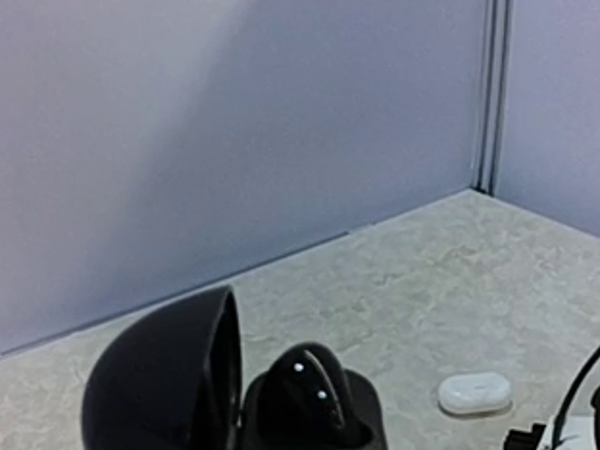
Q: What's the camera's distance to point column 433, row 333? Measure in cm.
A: Its depth is about 65.1 cm.
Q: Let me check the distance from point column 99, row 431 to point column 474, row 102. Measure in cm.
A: It's about 99.8 cm.
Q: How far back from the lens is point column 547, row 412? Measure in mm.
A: Maybe 534 mm.
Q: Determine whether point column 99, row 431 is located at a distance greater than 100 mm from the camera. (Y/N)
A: N
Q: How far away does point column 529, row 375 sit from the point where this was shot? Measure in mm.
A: Roughly 585 mm from the viewpoint.
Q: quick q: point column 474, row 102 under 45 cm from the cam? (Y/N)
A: N
